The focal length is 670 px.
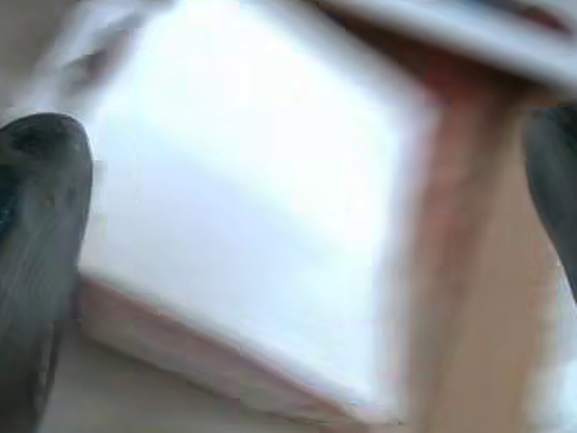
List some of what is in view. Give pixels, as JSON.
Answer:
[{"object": "packet", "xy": [240, 238]}]

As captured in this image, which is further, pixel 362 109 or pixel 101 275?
pixel 362 109

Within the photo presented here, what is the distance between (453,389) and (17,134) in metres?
0.110

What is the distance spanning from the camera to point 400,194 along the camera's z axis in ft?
0.551

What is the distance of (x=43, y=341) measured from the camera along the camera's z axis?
76mm

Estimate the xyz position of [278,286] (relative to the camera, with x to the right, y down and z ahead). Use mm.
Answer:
(-2, 13, 123)

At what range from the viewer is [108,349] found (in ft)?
0.389

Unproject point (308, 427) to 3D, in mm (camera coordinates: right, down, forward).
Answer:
(4, 41, 132)

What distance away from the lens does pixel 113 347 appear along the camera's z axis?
0.390 feet

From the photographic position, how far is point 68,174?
0.274 ft

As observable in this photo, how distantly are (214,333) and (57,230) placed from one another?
3.9 centimetres

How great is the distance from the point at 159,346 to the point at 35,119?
0.045m

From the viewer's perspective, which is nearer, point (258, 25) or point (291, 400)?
point (291, 400)

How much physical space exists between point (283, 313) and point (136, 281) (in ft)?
0.091

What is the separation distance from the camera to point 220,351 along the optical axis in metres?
0.112

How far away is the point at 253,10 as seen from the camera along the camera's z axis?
16.5 cm

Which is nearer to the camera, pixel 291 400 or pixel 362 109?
pixel 291 400

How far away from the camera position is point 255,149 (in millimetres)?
139
